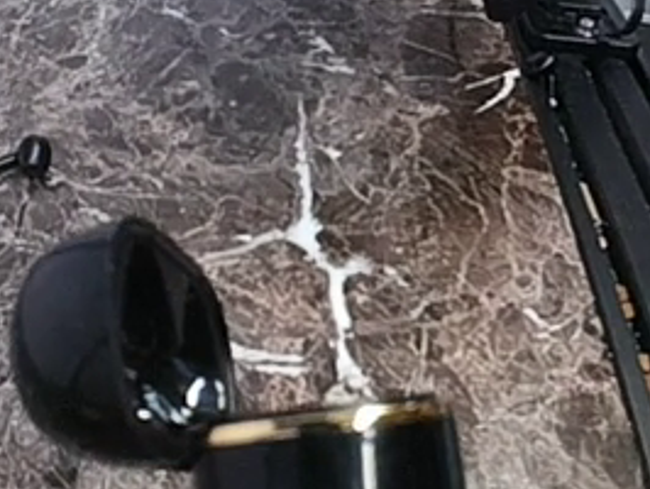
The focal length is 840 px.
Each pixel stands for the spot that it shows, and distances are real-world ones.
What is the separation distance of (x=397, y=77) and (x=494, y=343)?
186 mm

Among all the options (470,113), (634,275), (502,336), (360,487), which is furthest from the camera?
(470,113)

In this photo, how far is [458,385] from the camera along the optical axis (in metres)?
0.277

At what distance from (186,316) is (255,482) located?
0.025 meters

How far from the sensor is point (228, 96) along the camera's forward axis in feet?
1.321

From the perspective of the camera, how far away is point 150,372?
74 mm

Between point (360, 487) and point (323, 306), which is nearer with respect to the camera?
point (360, 487)

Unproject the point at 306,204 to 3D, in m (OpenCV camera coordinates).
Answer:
(-0.007, -0.017, 0.344)

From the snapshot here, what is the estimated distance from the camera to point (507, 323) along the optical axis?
0.984ft

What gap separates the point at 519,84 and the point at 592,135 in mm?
55

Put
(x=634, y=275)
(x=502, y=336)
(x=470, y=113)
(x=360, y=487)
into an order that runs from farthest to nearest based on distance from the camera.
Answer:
(x=470, y=113) > (x=634, y=275) > (x=502, y=336) > (x=360, y=487)

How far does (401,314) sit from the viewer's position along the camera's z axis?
0.985ft

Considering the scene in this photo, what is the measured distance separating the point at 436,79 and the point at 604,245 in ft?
0.446

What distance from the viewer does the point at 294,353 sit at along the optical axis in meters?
0.283

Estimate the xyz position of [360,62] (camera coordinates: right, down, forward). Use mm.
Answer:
(19, -97, 439)

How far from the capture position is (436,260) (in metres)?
0.323

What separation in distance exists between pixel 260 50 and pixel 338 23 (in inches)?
2.31

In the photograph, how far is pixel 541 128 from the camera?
1.324 ft

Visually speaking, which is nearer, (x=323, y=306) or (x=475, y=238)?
(x=323, y=306)

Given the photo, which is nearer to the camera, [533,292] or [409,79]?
[533,292]

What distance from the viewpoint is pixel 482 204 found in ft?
1.155

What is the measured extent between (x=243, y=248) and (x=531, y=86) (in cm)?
19.8

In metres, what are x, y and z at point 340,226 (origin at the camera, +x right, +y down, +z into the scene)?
(0.006, -0.007, 0.335)
